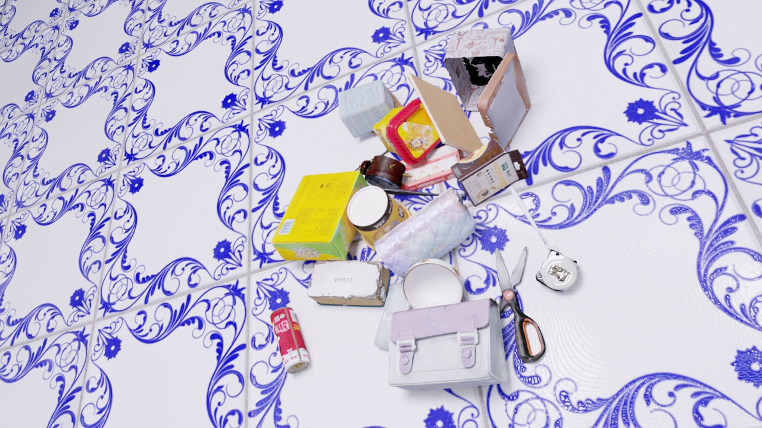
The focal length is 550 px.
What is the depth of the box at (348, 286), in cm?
114.6
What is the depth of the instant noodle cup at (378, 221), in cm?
114.7
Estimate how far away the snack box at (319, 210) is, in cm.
120.9
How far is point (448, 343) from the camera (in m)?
0.919
